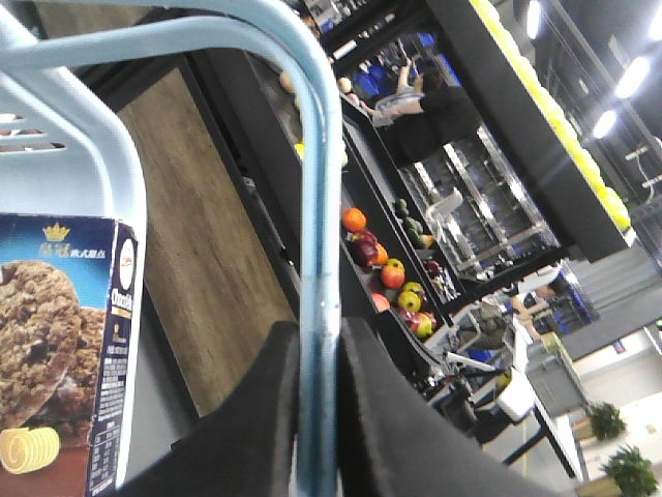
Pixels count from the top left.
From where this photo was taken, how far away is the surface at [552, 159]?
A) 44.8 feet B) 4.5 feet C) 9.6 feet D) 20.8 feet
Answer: B) 4.5 feet
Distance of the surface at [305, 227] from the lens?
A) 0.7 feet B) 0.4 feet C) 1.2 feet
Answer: B) 0.4 feet
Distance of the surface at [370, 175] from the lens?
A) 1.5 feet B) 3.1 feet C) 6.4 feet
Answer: C) 6.4 feet
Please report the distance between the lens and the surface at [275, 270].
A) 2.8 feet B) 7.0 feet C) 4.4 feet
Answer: C) 4.4 feet
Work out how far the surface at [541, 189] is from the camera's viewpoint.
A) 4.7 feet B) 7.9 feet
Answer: A) 4.7 feet
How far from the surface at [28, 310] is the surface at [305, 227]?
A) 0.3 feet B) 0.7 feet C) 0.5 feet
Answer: B) 0.7 feet
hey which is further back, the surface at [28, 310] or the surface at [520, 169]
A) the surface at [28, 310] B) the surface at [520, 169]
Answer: B) the surface at [520, 169]
